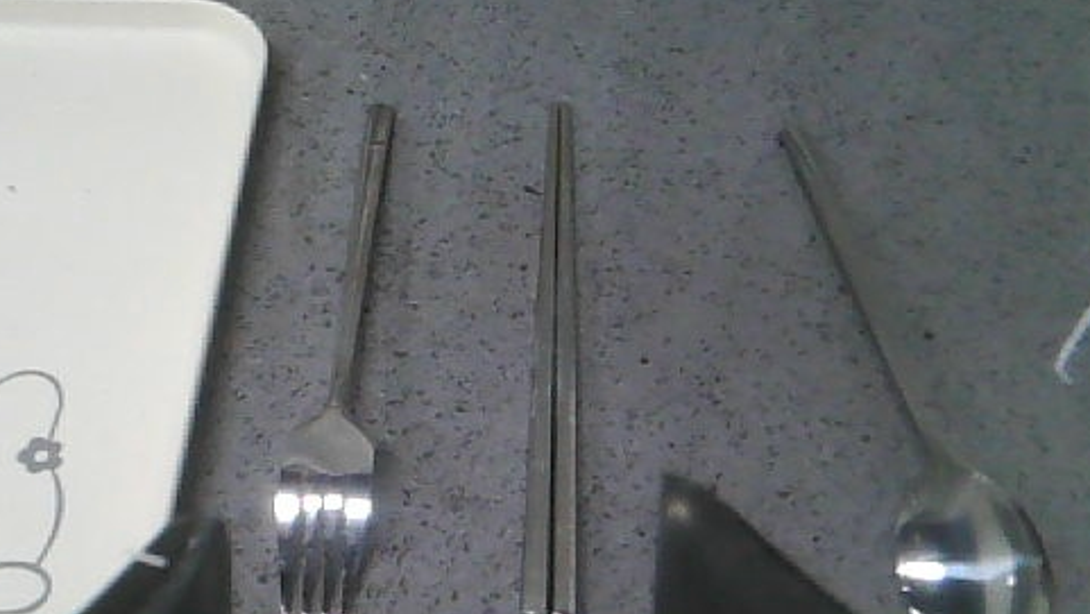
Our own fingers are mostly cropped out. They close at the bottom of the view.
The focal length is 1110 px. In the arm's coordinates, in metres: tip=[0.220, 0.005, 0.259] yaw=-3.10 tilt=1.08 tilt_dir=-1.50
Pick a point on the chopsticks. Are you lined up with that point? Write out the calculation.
Chopsticks: at (558, 361)
Going straight down, the gripper lands: below the picture
Gap right in the picture ≈ 0.024 m
Gap up in the picture ≈ 0.140 m
Picture right, in the arm's axes = (cos(yaw), sin(yaw)) = (cos(-3.10), sin(-3.10)) = (-0.999, -0.042)
Picture up, in the arm's axes = (-sin(yaw), cos(yaw)) = (0.042, -0.999)
Move = gap right * picture right + gap up * picture up = 0.024 * (-0.999, -0.042) + 0.140 * (0.042, -0.999) = (-0.018, -0.141) m
Goal = tip + move = (0.220, 0.005) + (-0.018, -0.141) = (0.202, -0.136) m
Distance to move = sqrt((-0.018)^2 + (-0.141)^2) = 0.142 m
Lined up (within 0.02 m)? 0.142 >= 0.02, so no
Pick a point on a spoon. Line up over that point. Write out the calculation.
Spoon: at (921, 447)
Going straight down, the gripper lands: below the picture
Gap right in the picture ≈ 0.117 m
Gap up in the picture ≈ 0.111 m
Picture right, in the arm's axes = (cos(yaw), sin(yaw)) = (cos(-3.10), sin(-3.10)) = (-0.999, -0.042)
Picture up, in the arm's axes = (-sin(yaw), cos(yaw)) = (0.042, -0.999)
Move = gap right * picture right + gap up * picture up = 0.117 * (-0.999, -0.042) + 0.111 * (0.042, -0.999) = (-0.112, -0.116) m
Goal = tip + move = (0.220, 0.005) + (-0.112, -0.116) = (0.108, -0.111) m
Distance to move = sqrt((-0.112)^2 + (-0.116)^2) = 0.161 m
Lined up to begin with (within 0.02 m)? 0.161 >= 0.02, so no
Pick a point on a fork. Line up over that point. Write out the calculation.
Fork: at (341, 429)
Going straight down, the gripper lands: below the picture
Gap right in the picture ≈ -0.036 m
Gap up in the picture ≈ 0.115 m
Picture right, in the arm's axes = (cos(yaw), sin(yaw)) = (cos(-3.10), sin(-3.10)) = (-0.999, -0.042)
Picture up, in the arm's axes = (-sin(yaw), cos(yaw)) = (0.042, -0.999)
Move = gap right * picture right + gap up * picture up = -0.036 * (-0.999, -0.042) + 0.115 * (0.042, -0.999) = (0.041, -0.113) m
Goal = tip + move = (0.220, 0.005) + (0.041, -0.113) = (0.261, -0.108) m
Distance to move = sqrt(0.041^2 + (-0.113)^2) = 0.120 m
Lined up to begin with (within 0.02 m)? 0.120 >= 0.02, so no
